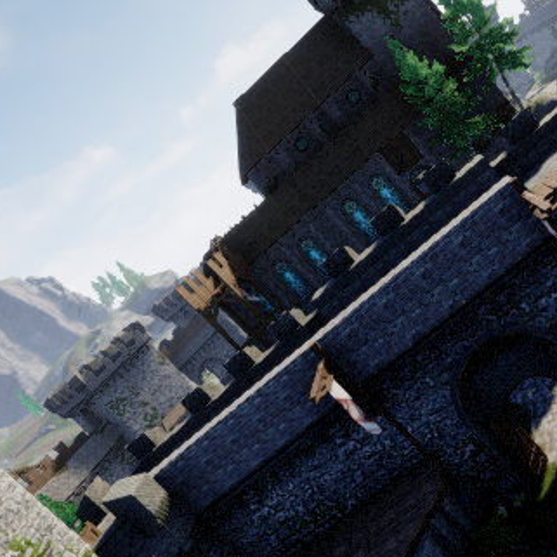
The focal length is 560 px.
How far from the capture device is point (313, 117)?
46684 mm

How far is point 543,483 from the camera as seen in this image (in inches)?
875

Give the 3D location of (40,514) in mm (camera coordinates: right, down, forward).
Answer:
(-8162, 8298, 21968)

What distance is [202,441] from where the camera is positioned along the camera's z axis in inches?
956

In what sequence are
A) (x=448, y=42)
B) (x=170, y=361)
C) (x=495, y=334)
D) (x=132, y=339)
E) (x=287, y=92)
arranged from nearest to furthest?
1. (x=495, y=334)
2. (x=448, y=42)
3. (x=287, y=92)
4. (x=132, y=339)
5. (x=170, y=361)

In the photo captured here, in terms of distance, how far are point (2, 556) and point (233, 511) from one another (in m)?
8.90

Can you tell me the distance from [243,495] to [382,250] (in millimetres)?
12262

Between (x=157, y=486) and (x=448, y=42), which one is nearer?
(x=157, y=486)

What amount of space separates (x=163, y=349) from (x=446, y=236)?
2577 inches

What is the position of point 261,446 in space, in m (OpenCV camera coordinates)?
(-0.50, 6.90, 23.88)

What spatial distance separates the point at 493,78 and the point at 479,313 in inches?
900

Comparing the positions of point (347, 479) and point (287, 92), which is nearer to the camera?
point (347, 479)

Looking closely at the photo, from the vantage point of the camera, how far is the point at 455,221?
20199 millimetres

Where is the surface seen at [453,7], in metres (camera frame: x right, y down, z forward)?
(12.38, -19.09, 36.52)

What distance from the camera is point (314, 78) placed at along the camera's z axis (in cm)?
4660

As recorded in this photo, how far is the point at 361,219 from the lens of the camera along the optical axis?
150 ft

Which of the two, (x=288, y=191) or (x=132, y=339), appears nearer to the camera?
(x=288, y=191)

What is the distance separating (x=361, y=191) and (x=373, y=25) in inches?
541

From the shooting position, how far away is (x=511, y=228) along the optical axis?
63.6 feet

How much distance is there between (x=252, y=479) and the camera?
2449 centimetres

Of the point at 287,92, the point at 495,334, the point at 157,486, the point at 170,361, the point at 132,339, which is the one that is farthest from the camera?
the point at 170,361

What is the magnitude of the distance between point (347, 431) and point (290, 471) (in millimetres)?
3153

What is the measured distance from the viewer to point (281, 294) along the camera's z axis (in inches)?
1904
